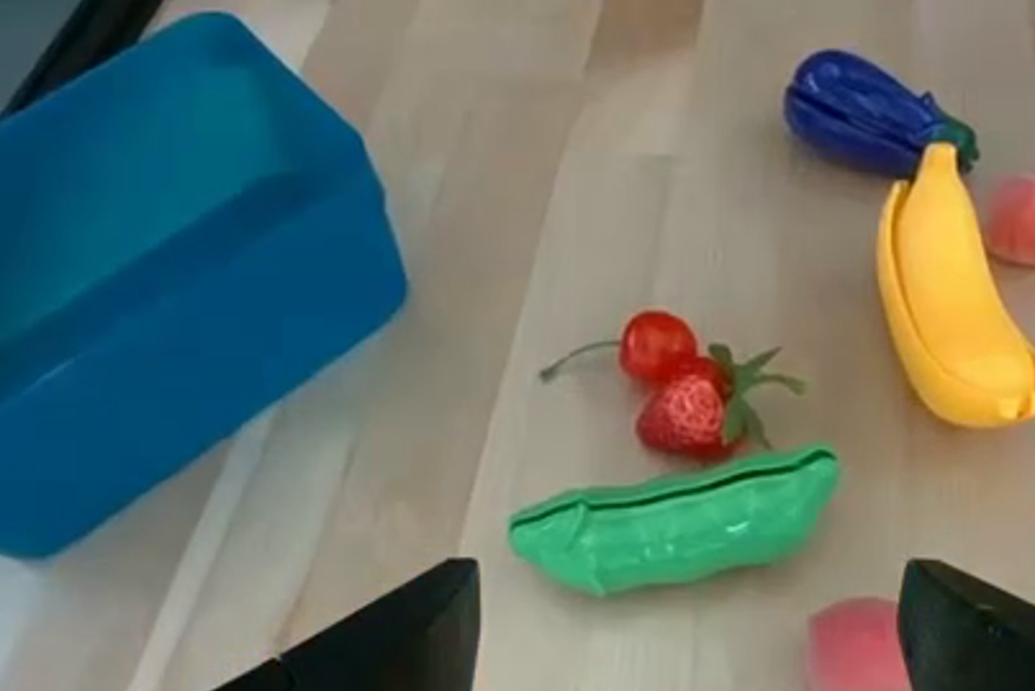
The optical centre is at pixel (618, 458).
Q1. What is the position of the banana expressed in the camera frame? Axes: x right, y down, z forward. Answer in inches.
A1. (3.9, -1.0, 9.0)

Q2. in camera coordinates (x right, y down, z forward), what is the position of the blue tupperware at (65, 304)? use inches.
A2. (-8.9, -2.5, 13.3)

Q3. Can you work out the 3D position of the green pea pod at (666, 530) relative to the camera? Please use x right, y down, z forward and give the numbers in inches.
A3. (0.5, 0.8, 8.9)

